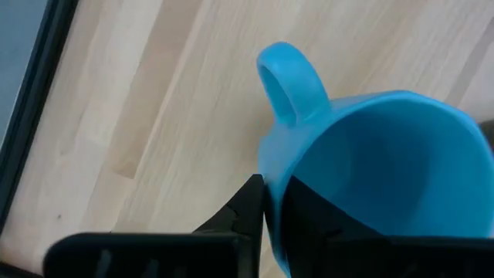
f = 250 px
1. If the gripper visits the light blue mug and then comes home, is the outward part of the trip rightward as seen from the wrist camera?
yes
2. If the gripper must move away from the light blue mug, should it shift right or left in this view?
left
